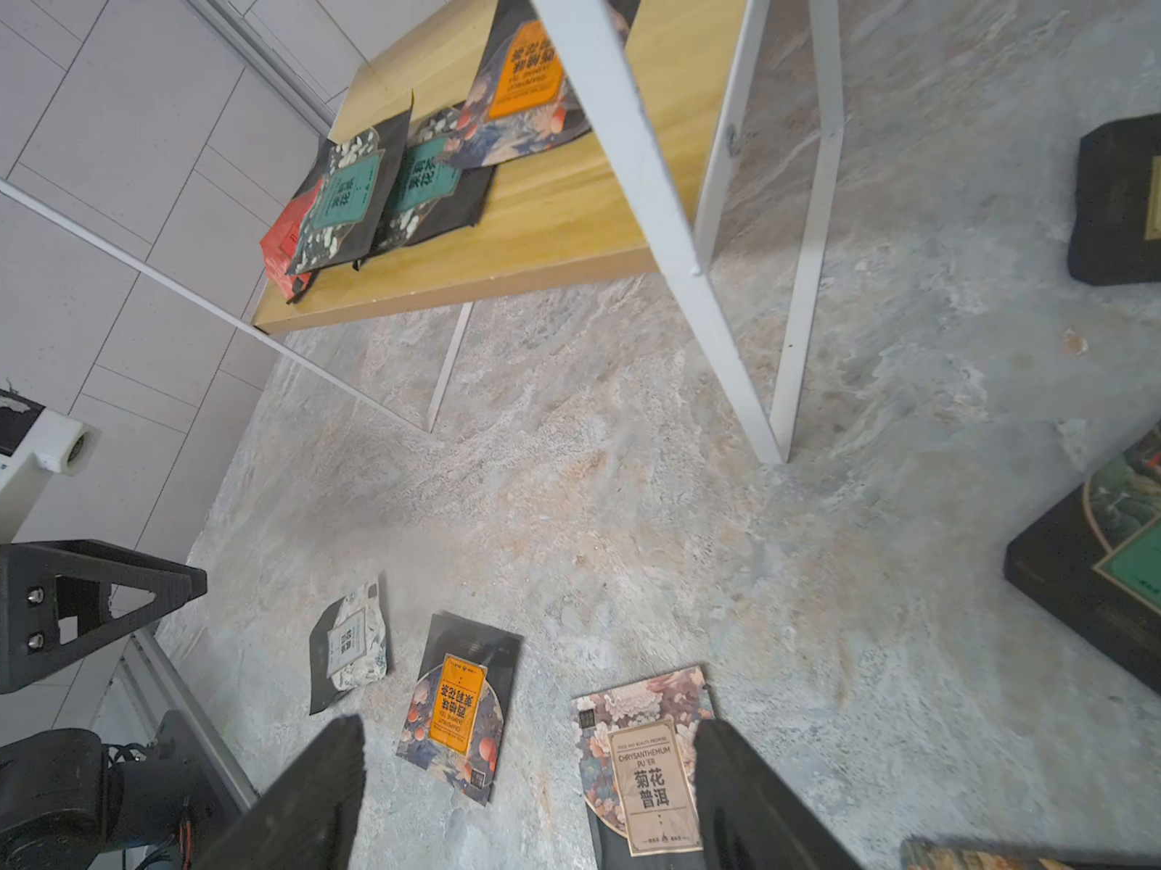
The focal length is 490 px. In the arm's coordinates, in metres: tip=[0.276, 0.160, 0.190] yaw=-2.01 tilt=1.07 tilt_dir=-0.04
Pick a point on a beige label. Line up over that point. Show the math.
Beige label: pixel (651, 781)
Going straight down, the gripper lands at: (750, 739)
Gap right in the picture ≈ -0.049 m
Gap up in the picture ≈ -0.018 m
Picture right, in the arm's axes = (cos(yaw), sin(yaw)) = (cos(-2.01), sin(-2.01)) = (-0.425, -0.905)
Picture up, in the arm's axes = (-sin(yaw), cos(yaw)) = (0.905, -0.425)
Move = gap right × picture right + gap up × picture up = -0.049 × (-0.425, -0.905) + (-0.018) × (0.905, -0.425) = (0.005, 0.052) m
New position = tip + move = (0.276, 0.160) + (0.005, 0.052) = (0.281, 0.212) m
Length of the move = √(0.005² + 0.052²) = 0.052 m
Lined up before moving (within 0.02 m)? 0.052 ≥ 0.02, so no
